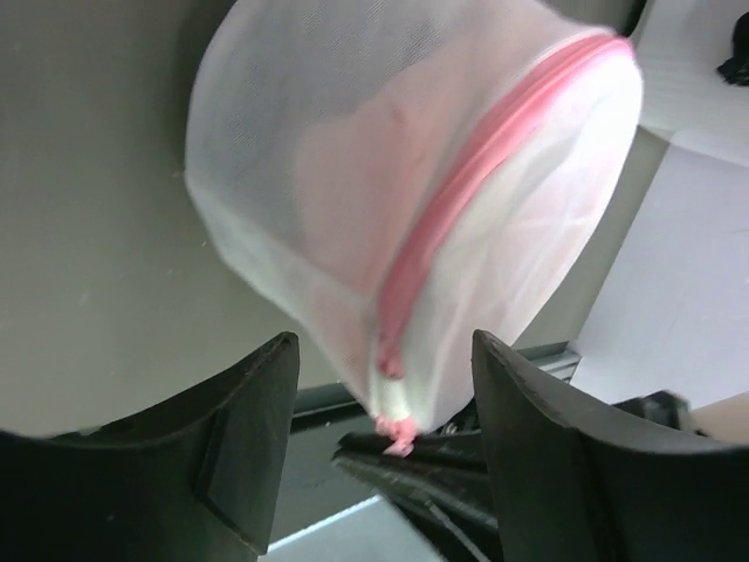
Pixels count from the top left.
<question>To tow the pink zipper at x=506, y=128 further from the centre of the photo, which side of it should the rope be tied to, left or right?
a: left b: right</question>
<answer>b</answer>
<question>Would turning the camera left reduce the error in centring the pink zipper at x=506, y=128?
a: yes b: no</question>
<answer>b</answer>
